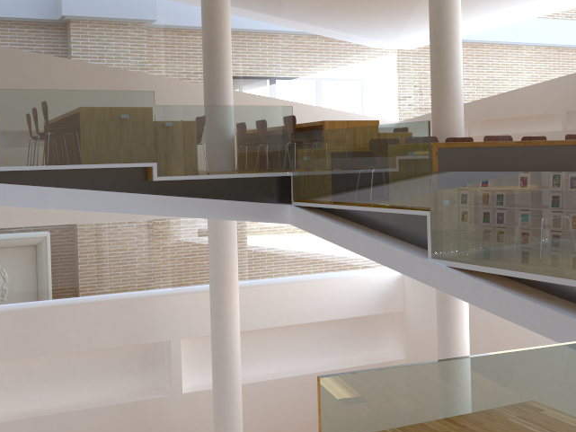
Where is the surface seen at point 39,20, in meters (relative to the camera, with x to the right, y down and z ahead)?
(-3.89, -3.07, 12.51)

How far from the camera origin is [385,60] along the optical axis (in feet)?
49.2

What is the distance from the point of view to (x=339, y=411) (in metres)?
2.54

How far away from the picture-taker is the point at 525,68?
11.7 meters

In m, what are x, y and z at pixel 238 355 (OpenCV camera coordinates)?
(-0.72, 2.04, 11.91)

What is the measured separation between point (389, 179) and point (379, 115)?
7702 millimetres

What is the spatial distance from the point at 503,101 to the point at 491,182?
6.22 meters

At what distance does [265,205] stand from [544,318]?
13.3 feet

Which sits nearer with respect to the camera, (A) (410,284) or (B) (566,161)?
(B) (566,161)

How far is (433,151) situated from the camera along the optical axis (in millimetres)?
6964

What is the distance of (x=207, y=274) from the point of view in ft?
45.4

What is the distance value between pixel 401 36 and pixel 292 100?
2293 millimetres

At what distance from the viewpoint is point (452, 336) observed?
416 inches

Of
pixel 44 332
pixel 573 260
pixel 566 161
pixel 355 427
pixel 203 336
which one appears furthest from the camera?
pixel 203 336

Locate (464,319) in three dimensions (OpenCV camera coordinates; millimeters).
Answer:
(2339, 1369, 10572)

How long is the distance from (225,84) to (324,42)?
3544 mm

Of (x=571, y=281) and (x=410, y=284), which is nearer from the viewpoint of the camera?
(x=571, y=281)

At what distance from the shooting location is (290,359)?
580 inches

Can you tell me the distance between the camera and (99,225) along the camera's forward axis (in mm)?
13063

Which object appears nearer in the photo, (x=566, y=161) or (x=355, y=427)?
(x=355, y=427)

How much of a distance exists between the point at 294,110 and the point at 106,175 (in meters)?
5.93

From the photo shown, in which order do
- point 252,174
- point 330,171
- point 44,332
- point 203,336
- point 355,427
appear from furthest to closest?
point 203,336 → point 44,332 → point 252,174 → point 330,171 → point 355,427

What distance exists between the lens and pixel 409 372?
262cm
